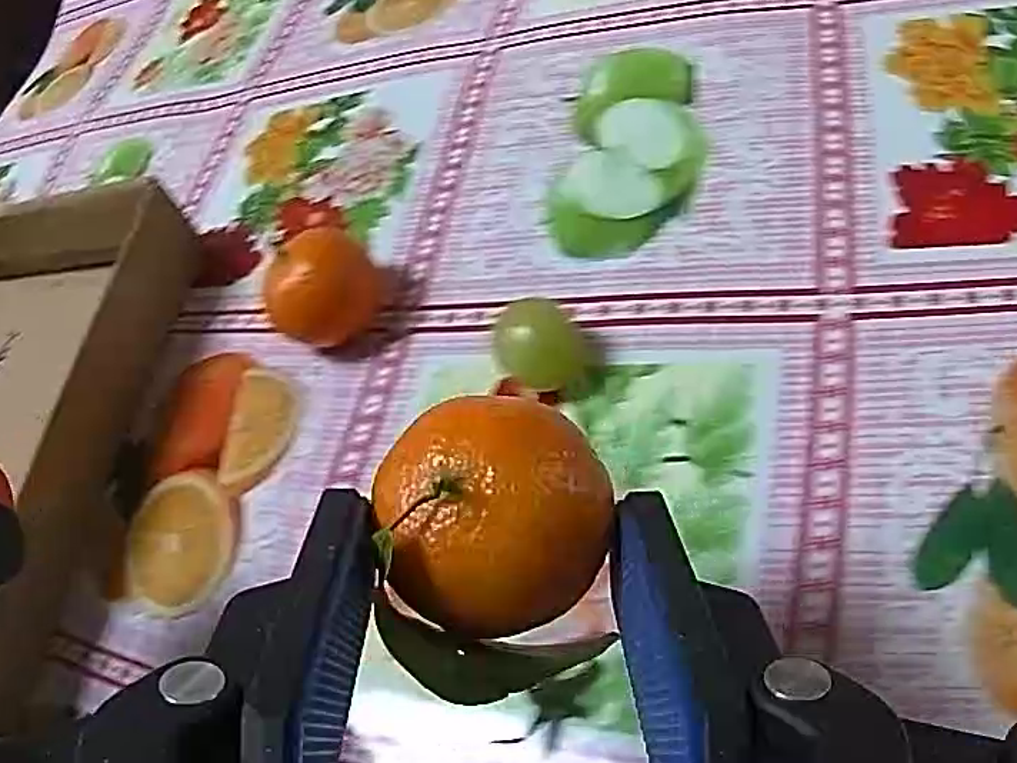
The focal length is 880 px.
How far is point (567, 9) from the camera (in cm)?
31.8
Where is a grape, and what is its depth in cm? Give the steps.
Location: (537, 346)
Edge pixels: (516, 302), (560, 388)
Span in the image = √((560 − 516)² + (388 − 302)²) = 97 px
Physical span ≈ 2.4 cm
Depth = focal length × physical span ÷ span in the image = 880 × 2.4 ÷ 97 = 21.8 cm
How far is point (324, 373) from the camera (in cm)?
25.6
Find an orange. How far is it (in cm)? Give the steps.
Location: (490, 495)
Edge pixels: (471, 395), (521, 630)
Span in the image = √((521 − 471)² + (630 − 395)²) = 240 px
Physical span ≈ 3.3 cm
Depth = focal length × physical span ÷ span in the image = 880 × 3.3 ÷ 240 = 12.1 cm
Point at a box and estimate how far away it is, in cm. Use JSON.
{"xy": [14, 333], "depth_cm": 33.3}
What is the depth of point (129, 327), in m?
0.275
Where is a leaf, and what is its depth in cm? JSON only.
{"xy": [459, 669], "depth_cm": 11.8}
